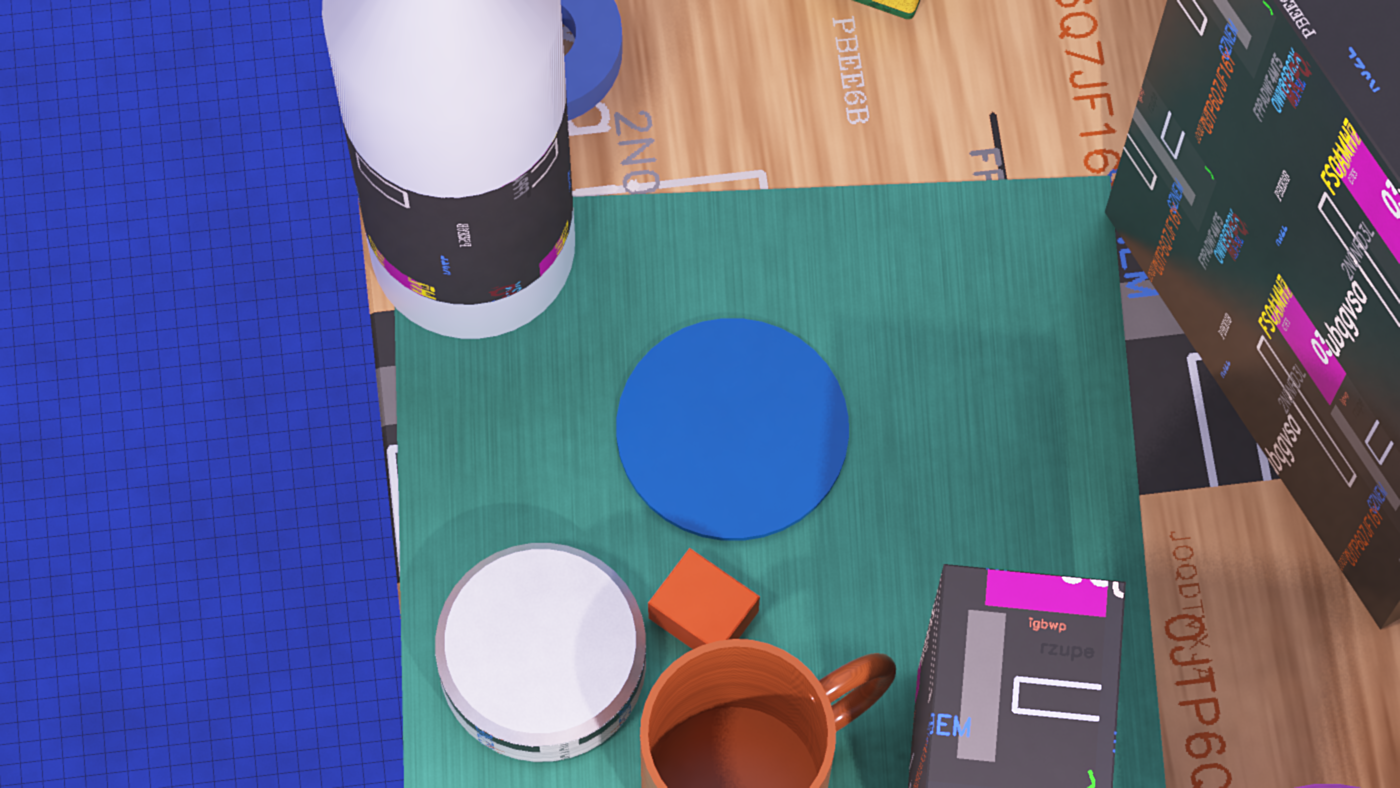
Question: Guess how far the block seen at (702, 603) is from the lens. Answer in m.
Answer: 1.49 m

Question: What's the as-the-crow-flies distance from pixel (691, 357) to the coaster seen at (732, 429) (m)?
Answer: 0.04 m

Question: What is the true 3D distance from the mug seen at (751, 717) to the can seen at (541, 652) (m)?
Answer: 0.09 m

Question: What distance separates pixel (610, 598) from the block seen at (702, 603) (m)?
Answer: 0.04 m

Question: Is the can seen at (541, 652) more distant from the camera than 3 m? True or false?
Answer: False

Question: Estimate depth: the mug seen at (751, 717). Answer in m.
Answer: 1.50 m

Question: Q: distance between pixel (1279, 296) and pixel (1027, 641) (m)?
Answer: 0.18 m

Question: How much is the distance from pixel (426, 241) to pixel (195, 419) (m)?
Answer: 1.03 m

